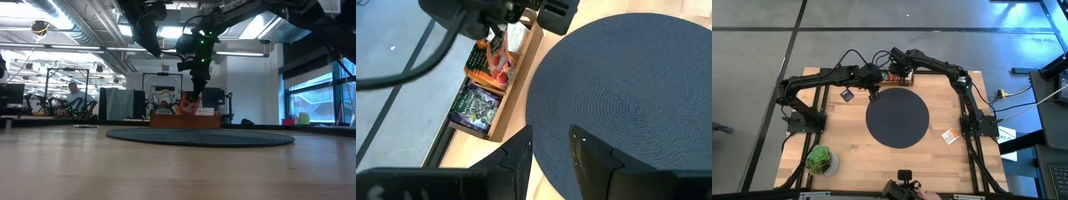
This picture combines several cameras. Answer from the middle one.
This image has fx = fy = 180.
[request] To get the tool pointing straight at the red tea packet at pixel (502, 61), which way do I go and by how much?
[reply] 67 mm to the left; 16 mm up.
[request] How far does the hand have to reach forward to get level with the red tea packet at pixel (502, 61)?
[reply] 208 mm.
